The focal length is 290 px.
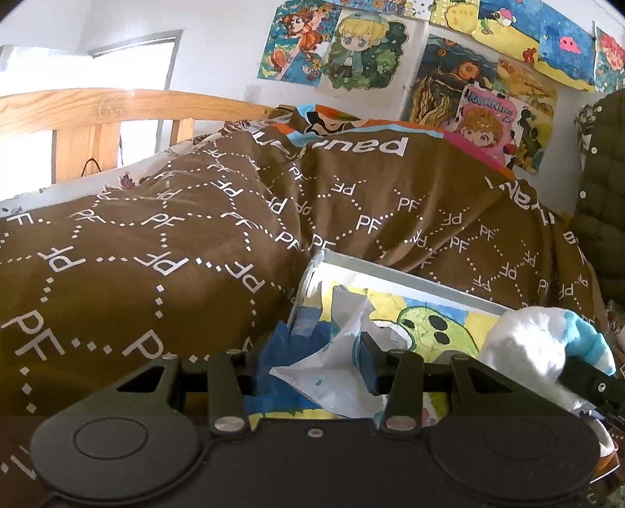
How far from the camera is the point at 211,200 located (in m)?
0.287

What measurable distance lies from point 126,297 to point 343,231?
294mm

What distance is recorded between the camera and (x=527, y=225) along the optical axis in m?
0.443

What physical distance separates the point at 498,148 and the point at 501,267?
64.5cm

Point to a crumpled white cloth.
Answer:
(332,344)

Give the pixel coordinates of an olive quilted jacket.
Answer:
[604,164]

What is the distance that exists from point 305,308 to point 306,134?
0.586m

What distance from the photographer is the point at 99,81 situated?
112.1 cm

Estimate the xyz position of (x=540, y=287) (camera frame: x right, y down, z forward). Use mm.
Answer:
(362, 29, 370)

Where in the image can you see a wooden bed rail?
(86, 113)

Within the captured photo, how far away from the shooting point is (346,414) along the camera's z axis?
0.135 m

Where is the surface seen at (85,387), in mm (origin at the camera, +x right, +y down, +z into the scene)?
(-110, 56, 98)

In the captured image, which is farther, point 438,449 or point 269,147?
point 269,147

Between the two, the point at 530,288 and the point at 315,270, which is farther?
the point at 530,288

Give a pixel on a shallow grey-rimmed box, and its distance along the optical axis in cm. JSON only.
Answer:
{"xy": [390, 273], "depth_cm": 32.2}

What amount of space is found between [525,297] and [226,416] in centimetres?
46.5

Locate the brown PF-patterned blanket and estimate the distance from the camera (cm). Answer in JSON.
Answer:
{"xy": [156, 242], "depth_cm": 20.5}

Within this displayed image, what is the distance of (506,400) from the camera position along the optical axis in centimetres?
6.1

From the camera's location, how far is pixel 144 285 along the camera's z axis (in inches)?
6.43

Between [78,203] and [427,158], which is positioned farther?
[427,158]

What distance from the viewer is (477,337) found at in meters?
0.304

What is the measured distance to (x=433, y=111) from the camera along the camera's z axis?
2.662ft
